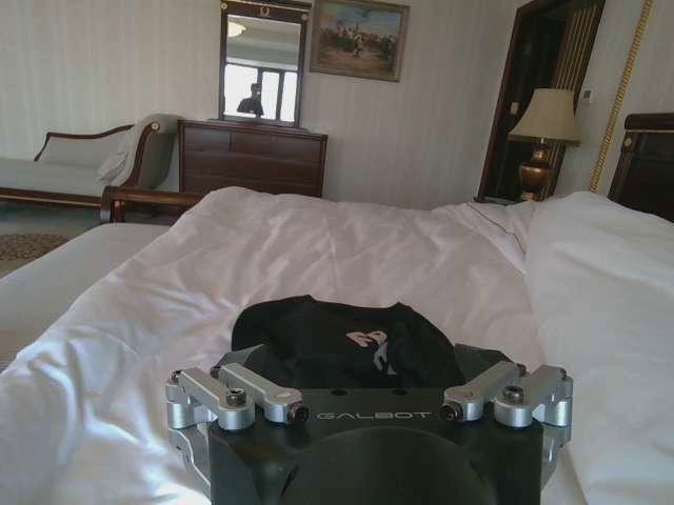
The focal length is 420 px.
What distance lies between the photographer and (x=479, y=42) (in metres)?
3.62

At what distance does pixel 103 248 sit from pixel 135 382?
109.9cm

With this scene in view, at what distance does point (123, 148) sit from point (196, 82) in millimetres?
898

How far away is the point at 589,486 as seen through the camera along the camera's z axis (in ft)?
1.39

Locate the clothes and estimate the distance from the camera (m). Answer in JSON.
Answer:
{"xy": [337, 341], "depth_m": 0.594}

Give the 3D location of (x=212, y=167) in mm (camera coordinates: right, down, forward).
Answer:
(-1000, -714, 3279)

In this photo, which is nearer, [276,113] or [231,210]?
[231,210]

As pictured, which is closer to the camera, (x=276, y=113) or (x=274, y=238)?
(x=274, y=238)

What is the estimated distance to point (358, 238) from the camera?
133.6cm

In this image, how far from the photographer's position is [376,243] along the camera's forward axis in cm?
127.9

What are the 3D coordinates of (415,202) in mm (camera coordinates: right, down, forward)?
(741, -535, 4013)

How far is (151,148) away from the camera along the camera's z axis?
303.8 cm

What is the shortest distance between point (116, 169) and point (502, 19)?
3424 mm

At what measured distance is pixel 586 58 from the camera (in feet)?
8.60

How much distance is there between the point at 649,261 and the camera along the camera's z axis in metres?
0.57

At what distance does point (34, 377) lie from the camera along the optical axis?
477 millimetres

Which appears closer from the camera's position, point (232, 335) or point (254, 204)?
point (232, 335)

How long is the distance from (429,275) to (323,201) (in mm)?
930
